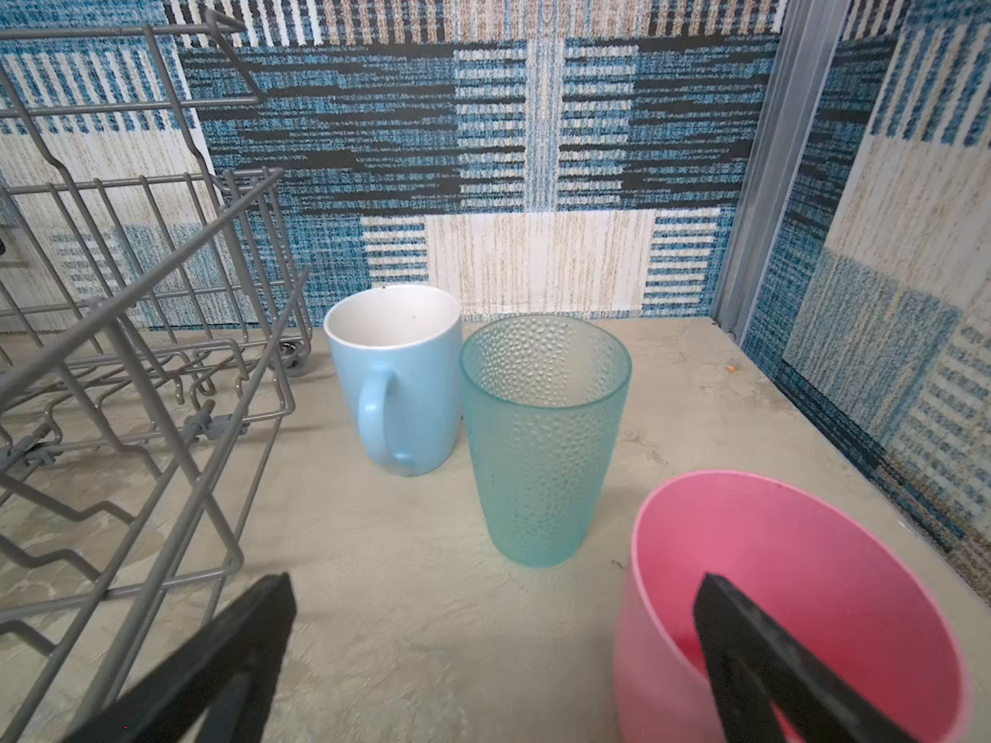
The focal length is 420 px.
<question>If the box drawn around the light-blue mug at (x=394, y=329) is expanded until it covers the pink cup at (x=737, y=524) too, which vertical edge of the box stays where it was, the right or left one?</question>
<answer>left</answer>
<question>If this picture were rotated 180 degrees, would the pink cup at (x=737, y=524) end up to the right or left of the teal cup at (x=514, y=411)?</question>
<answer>left</answer>
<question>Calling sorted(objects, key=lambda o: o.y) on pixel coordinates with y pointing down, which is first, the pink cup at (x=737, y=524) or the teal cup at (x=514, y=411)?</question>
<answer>the teal cup</answer>
